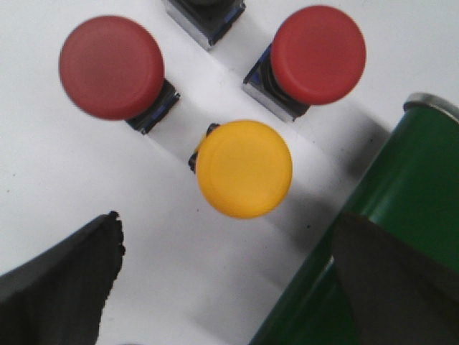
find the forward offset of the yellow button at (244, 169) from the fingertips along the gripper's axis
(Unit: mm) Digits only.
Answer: 32
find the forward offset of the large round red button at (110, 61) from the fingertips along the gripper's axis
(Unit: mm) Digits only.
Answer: 41
